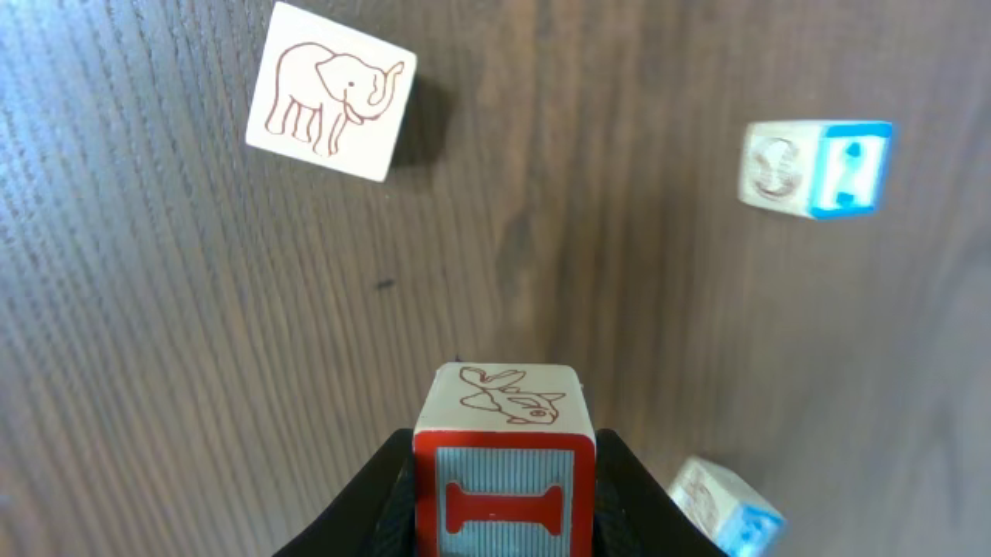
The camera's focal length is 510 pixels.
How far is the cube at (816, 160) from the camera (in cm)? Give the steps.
Actual size ~ 3.0 cm
Opposite edges: (816, 121), (816, 217)
Size in the image = 217 - 121 = 96 px
Depth = focal length * actual size / size in the image = 510 * 3.0 / 96 = 15.9 cm
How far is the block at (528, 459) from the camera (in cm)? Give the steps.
Actual size ~ 2.8 cm
Opposite edges: (415, 459), (593, 459)
Size in the image = 593 - 415 = 178 px
Depth = focal length * actual size / size in the image = 510 * 2.8 / 178 = 8.0 cm
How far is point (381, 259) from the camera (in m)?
0.152
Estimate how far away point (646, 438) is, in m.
0.209
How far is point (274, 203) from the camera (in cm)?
13.8
